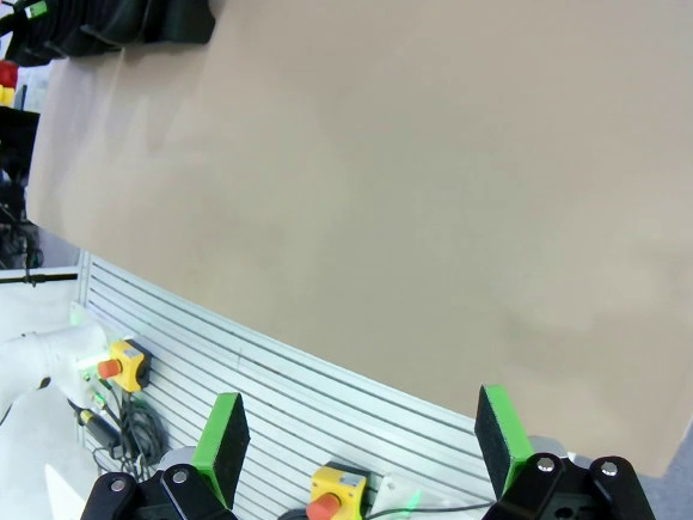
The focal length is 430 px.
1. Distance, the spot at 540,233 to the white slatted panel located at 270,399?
Approx. 496 millimeters
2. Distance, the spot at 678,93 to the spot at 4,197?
Approx. 3302 millimeters
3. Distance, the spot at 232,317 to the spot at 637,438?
Approx. 479 millimeters
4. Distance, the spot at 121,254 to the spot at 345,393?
Approx. 408 millimeters
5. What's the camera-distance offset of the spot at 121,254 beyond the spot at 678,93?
Approx. 316 millimeters
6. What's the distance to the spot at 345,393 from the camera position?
Approx. 616 millimeters
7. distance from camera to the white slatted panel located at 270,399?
Approx. 675 millimeters
